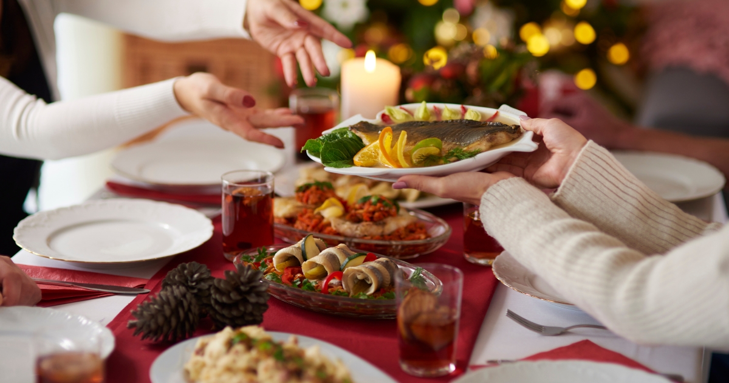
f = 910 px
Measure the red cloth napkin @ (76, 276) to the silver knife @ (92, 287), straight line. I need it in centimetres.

7.7

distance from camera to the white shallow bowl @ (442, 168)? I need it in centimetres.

117.6

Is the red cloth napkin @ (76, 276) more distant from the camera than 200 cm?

No.

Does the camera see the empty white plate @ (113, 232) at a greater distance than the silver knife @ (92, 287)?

Yes.

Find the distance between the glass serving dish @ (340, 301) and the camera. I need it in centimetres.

112.7

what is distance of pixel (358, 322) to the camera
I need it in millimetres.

1153

